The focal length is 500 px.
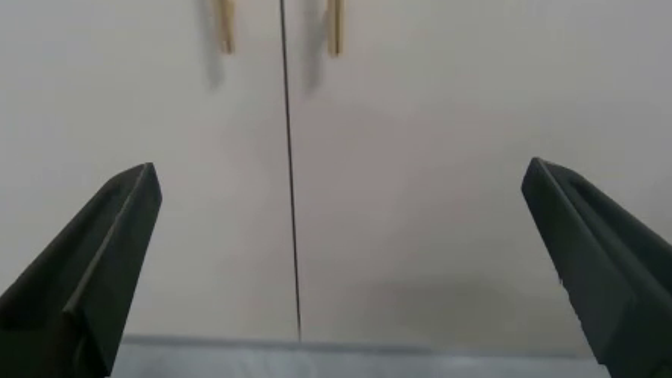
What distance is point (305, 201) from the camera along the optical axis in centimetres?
51.2

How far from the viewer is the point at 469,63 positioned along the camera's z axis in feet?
1.34

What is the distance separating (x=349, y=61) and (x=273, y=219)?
20.1cm

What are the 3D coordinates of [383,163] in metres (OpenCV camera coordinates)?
(0.044, -0.024, 0.480)

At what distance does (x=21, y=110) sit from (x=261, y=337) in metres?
0.43

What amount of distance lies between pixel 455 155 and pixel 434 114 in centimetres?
5.3

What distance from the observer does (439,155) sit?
474mm

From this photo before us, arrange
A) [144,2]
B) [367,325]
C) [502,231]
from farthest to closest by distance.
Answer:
[367,325], [502,231], [144,2]

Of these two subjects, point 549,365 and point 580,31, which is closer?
point 580,31

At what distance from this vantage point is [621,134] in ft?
1.51

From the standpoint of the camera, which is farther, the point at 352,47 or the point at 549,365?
the point at 549,365

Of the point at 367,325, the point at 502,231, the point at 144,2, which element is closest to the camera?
the point at 144,2

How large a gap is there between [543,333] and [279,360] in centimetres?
40.7

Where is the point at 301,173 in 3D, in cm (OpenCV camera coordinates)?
(-3.5, -1.5, 48.6)

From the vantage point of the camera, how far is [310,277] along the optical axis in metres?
0.60

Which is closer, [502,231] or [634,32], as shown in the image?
[634,32]

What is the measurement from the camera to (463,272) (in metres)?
0.60

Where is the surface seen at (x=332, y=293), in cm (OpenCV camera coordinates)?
(-0.5, 13.3, 63.0)

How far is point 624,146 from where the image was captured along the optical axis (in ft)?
1.54

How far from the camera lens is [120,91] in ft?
1.36

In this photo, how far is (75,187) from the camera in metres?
0.49

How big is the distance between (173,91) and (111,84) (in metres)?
0.05

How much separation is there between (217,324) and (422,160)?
0.38m
